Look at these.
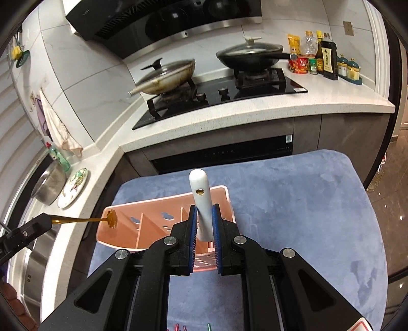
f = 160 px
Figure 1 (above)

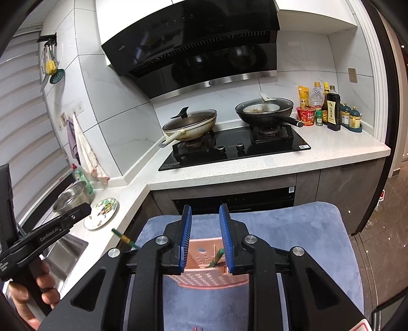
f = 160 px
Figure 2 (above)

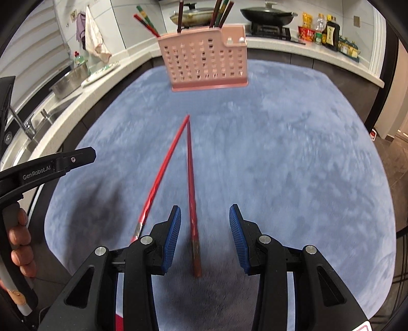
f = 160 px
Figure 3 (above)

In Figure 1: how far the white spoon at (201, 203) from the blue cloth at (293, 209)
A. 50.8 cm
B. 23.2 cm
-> B. 23.2 cm
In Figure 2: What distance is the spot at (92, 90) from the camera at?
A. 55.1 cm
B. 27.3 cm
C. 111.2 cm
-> A. 55.1 cm
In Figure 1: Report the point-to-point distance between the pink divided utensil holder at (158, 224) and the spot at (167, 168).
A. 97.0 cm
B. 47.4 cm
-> B. 47.4 cm
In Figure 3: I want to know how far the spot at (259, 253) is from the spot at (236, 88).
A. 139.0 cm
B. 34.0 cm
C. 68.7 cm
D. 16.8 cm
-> B. 34.0 cm
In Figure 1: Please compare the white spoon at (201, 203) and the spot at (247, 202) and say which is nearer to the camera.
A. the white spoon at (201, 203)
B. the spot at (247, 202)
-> A. the white spoon at (201, 203)
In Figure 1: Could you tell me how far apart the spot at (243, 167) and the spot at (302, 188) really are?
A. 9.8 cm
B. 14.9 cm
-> B. 14.9 cm
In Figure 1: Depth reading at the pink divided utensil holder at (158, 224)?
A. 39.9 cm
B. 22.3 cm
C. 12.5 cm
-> B. 22.3 cm
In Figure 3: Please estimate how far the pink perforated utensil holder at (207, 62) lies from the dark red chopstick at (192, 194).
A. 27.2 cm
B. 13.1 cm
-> A. 27.2 cm
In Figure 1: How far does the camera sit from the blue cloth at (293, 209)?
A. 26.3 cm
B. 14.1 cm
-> A. 26.3 cm
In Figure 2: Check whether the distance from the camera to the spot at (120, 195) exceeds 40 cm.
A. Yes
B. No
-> A. Yes
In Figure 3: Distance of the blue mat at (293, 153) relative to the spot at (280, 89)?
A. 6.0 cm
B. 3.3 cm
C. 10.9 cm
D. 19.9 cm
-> D. 19.9 cm
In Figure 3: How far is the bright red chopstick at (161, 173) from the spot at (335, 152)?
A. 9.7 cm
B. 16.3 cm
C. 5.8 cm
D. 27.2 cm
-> D. 27.2 cm
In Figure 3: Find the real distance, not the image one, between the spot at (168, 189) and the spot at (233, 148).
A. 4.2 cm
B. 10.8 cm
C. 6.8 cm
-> B. 10.8 cm
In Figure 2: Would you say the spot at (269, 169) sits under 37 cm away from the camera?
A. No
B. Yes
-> A. No
